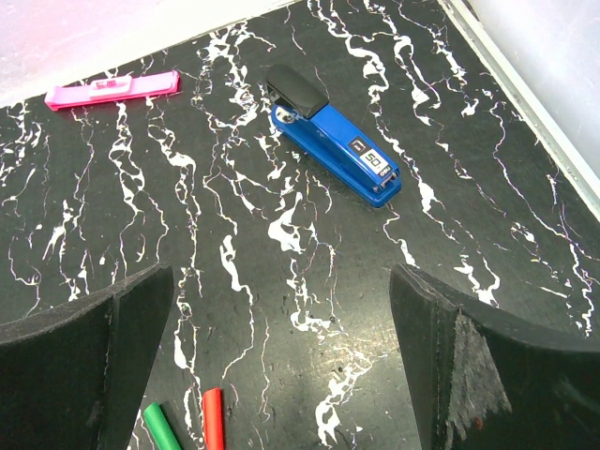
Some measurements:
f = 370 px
Query: If a scanner bar swept this photo starting at its right side, which would it pass over sooner, the blue stapler or the red cap at (x=214, y=416)?
Result: The blue stapler.
Query: A tight bounding box around the blue stapler must grow to also include the red cap at (x=214, y=416). Which side edge has to be pushed outward, the left or right one?
Result: Left.
